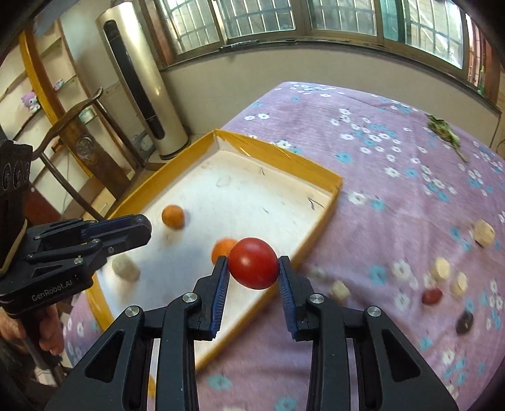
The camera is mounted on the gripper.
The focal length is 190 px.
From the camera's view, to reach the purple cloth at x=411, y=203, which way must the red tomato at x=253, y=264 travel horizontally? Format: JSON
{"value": "right"}

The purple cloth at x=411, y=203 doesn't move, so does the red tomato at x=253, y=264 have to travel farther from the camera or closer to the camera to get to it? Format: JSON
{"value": "farther"}

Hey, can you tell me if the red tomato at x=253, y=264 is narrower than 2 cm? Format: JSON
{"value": false}

